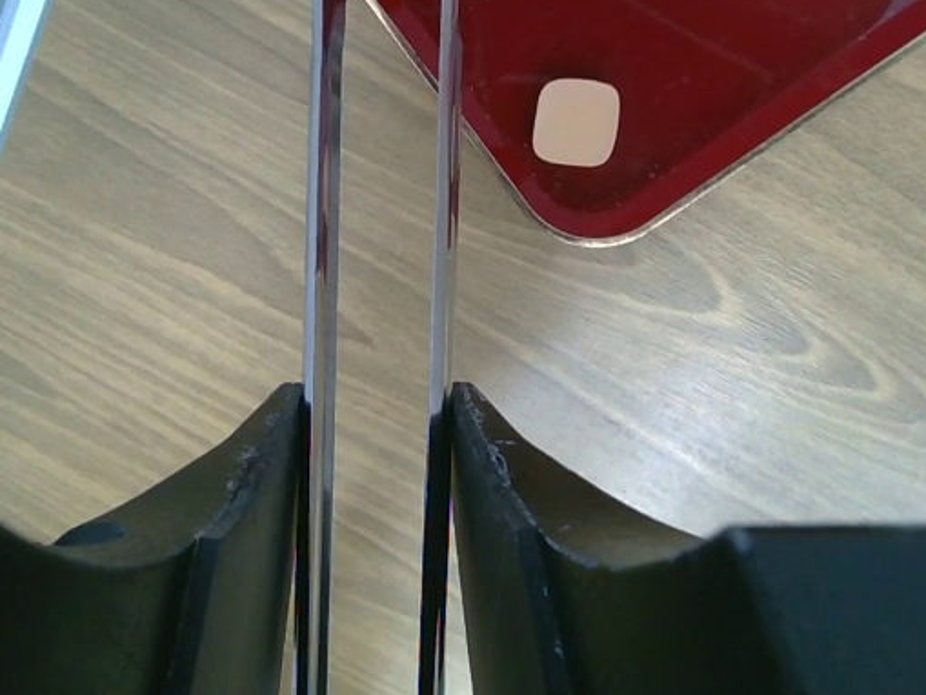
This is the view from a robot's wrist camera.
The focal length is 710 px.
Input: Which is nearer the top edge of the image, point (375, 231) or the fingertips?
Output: point (375, 231)
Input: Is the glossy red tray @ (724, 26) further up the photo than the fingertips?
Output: yes
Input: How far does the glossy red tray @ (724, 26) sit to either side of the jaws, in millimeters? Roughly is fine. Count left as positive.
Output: -114
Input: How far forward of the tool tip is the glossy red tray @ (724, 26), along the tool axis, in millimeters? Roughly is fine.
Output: 138
